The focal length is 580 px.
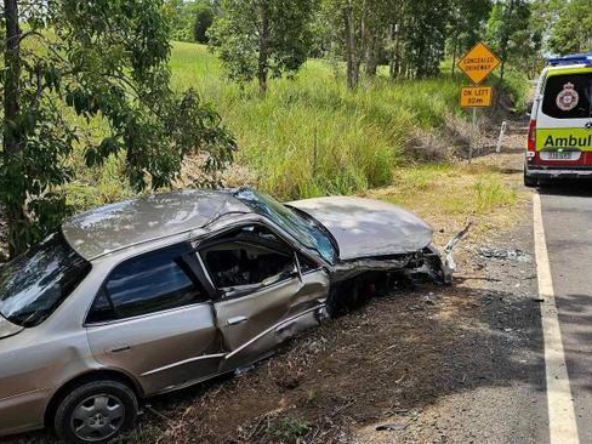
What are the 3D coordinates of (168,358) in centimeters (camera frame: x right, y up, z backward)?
(-88, -94, -398)

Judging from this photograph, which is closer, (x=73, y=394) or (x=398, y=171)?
(x=73, y=394)

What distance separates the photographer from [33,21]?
207 inches

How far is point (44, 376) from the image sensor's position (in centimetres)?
360

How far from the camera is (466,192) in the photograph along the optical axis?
10679mm

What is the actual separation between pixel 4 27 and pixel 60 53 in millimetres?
662

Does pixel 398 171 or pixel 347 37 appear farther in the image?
pixel 347 37

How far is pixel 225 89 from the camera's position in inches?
556

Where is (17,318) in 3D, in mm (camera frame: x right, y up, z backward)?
(-1801, -624, -3760)

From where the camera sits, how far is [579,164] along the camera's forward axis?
33.4 feet

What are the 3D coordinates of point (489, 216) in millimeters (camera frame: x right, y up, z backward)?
(2980, 84, -8853)

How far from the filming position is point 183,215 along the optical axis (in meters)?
4.40

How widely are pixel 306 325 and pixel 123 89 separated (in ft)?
8.66

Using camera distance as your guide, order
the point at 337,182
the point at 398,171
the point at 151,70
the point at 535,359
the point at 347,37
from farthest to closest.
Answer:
the point at 347,37
the point at 398,171
the point at 337,182
the point at 151,70
the point at 535,359

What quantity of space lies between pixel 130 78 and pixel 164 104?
0.42 metres

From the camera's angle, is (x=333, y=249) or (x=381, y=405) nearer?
(x=381, y=405)

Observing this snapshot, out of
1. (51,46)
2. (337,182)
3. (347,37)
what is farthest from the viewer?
(347,37)

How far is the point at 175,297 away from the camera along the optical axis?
404cm

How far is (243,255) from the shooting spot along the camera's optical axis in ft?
14.4

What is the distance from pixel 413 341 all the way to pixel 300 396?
111cm

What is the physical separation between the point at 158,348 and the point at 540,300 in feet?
12.0

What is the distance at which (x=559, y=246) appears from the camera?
289 inches

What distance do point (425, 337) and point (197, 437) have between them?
195 centimetres
